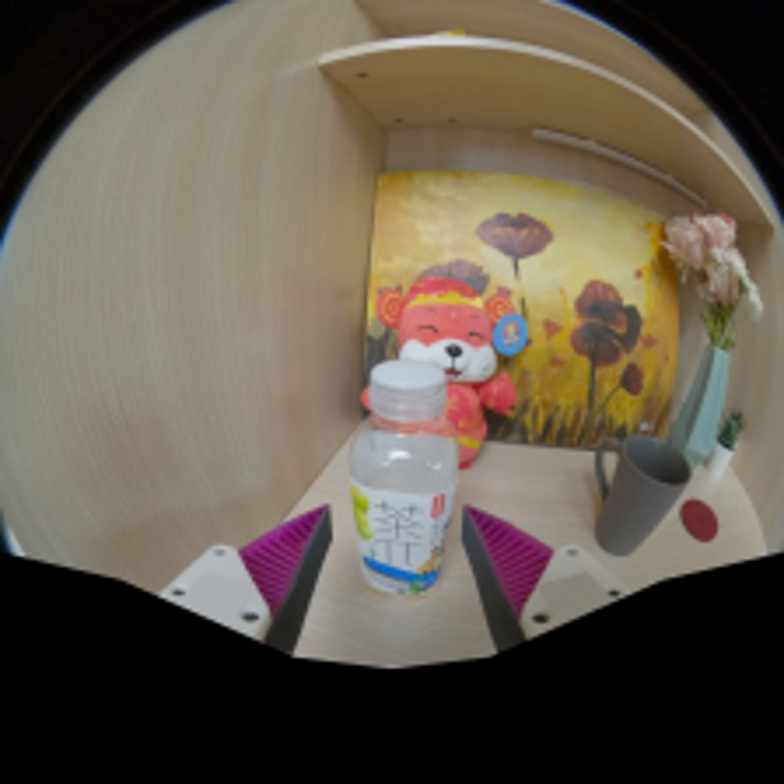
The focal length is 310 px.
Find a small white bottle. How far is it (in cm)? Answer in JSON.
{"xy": [404, 456], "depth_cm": 16.0}
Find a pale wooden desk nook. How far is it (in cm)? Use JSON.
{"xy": [551, 495], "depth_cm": 31.6}
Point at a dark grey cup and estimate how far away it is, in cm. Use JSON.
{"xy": [635, 509], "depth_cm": 18.5}
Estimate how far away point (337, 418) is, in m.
0.403
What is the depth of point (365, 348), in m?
0.452
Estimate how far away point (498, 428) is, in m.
0.413
